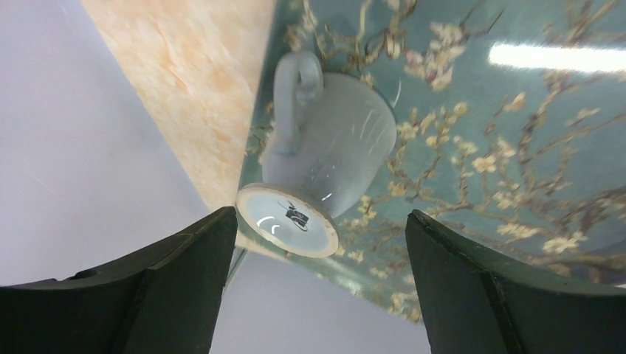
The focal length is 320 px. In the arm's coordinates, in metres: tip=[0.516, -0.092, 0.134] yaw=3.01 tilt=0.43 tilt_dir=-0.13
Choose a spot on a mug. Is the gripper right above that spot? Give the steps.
Mug: at (331, 141)
Going straight down, the gripper lands at: (383, 98)
Gap right in the image ≈ -0.016 m
Gap up in the image ≈ -0.005 m
Image right, in the arm's axes = (cos(yaw), sin(yaw)) = (cos(3.01), sin(3.01)) = (-0.991, 0.131)
Image up, in the arm's axes = (-sin(yaw), cos(yaw)) = (-0.131, -0.991)
Move = gap right × image right + gap up × image up = -0.016 × (-0.991, 0.131) + (-0.005) × (-0.131, -0.991) = (0.017, 0.003) m
Target = tip + move = (0.516, -0.092) + (0.017, 0.003) = (0.533, -0.089) m
Distance to move = √(0.017² + 0.003²) = 0.017 m
Lined up (within 0.02 m)? 0.017 < 0.02, so yes
